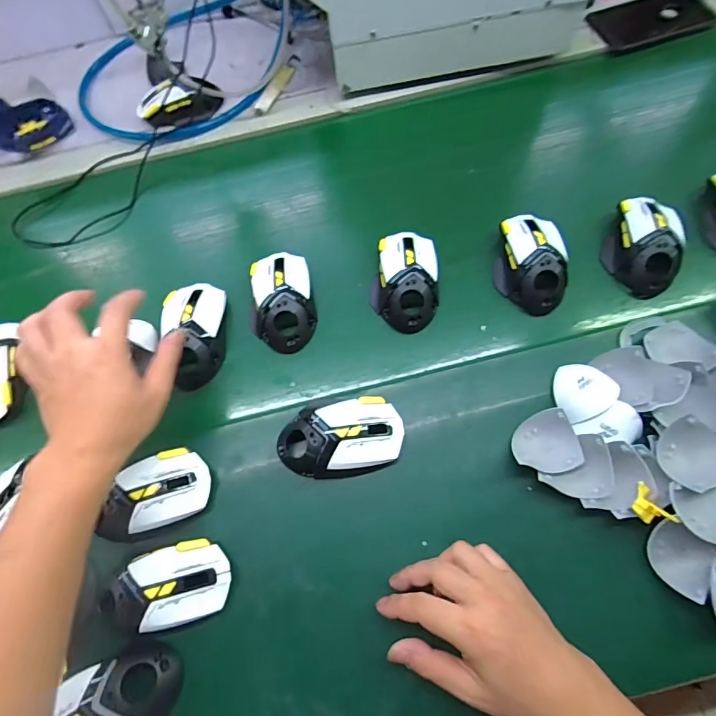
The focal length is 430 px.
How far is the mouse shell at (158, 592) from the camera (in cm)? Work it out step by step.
Edges: (101, 609), (231, 567)
Physical size: about 11.6 cm
Size in pixels = sqrt((231 - 101)^2 + (609 - 567)^2) = 137 px
Depth = focal length * physical size / size in pixels = 430 * 11.6 / 137 = 36.4 cm
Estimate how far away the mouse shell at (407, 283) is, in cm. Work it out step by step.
Edges: (410, 231), (407, 334)
Physical size: about 11.4 cm
Size in pixels = sqrt((410 - 407)^2 + (334 - 231)^2) = 103 px
Depth = focal length * physical size / size in pixels = 430 * 11.4 / 103 = 47.6 cm
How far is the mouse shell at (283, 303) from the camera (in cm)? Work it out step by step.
Edges: (277, 253), (290, 354)
Physical size: about 11.3 cm
Size in pixels = sqrt((290 - 277)^2 + (354 - 253)^2) = 102 px
Depth = focal length * physical size / size in pixels = 430 * 11.3 / 102 = 47.6 cm
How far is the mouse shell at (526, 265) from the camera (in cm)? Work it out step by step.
Edges: (531, 214), (531, 316)
Physical size: about 11.3 cm
Size in pixels = 316 - 214 = 102 px
Depth = focal length * physical size / size in pixels = 430 * 11.3 / 102 = 47.6 cm
